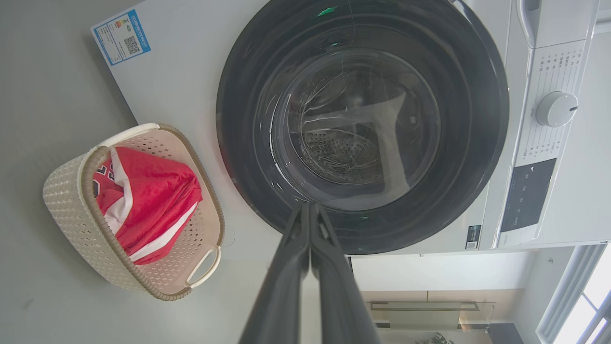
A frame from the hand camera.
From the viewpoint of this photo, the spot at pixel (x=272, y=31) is thirty-six centimetres away.
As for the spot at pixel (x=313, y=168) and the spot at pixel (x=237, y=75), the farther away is the spot at pixel (x=313, y=168).
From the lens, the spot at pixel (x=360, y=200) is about forty-nine centimetres away.
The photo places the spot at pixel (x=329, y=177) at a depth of fifty-one centimetres.
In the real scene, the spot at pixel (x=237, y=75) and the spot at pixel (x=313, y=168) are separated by twenty-three centimetres, point to point.
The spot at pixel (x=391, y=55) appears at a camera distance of thirty-nine centimetres.
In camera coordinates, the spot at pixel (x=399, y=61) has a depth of thirty-nine centimetres.
